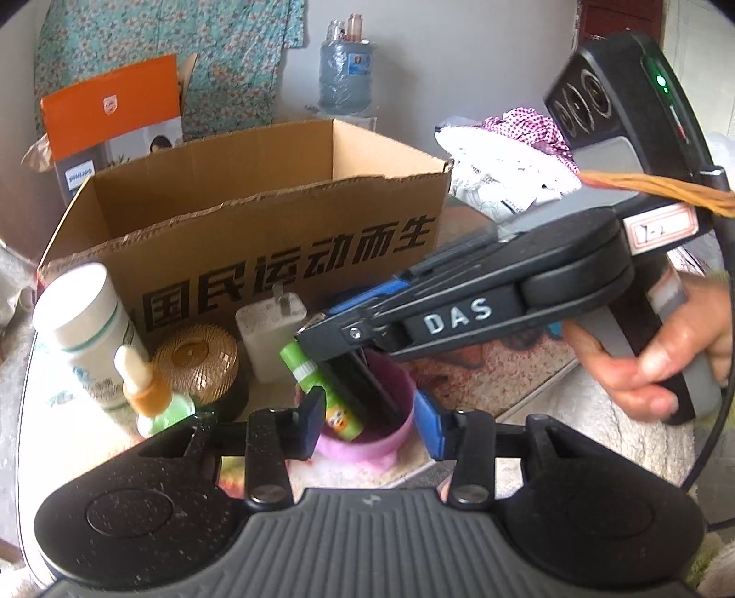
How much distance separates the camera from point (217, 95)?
129.0cm.
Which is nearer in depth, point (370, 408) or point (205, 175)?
Point (370, 408).
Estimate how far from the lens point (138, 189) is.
30.7cm.
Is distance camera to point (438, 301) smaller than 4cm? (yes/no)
No.
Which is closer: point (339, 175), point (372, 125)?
Point (339, 175).
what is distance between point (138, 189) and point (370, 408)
34.9cm.
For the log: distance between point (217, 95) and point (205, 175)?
140.1cm.
